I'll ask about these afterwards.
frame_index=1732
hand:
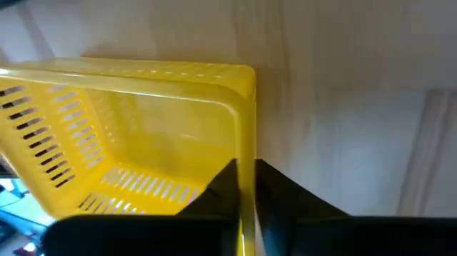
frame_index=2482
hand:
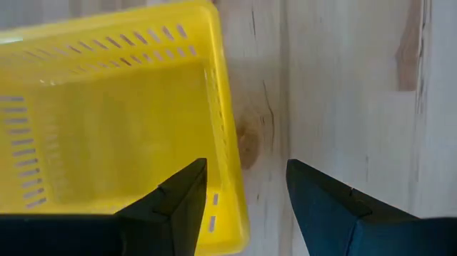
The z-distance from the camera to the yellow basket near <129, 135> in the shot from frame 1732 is 175 millimeters.
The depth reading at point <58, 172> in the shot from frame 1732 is 165 millimeters.
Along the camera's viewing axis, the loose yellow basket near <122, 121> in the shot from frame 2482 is 161 millimeters out.
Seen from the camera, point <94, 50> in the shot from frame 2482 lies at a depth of 126 millimeters.
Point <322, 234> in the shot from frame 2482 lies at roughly 76 millimeters from the camera.
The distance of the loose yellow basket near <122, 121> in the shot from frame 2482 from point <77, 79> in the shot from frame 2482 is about 43 millimeters.
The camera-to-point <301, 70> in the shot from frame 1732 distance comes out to 107 millimeters.
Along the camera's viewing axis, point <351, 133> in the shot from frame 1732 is 114 millimeters out.
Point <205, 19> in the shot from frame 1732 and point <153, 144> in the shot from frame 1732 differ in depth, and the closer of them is point <205, 19> in the shot from frame 1732.
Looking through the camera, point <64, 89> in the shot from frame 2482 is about 161 millimeters away.
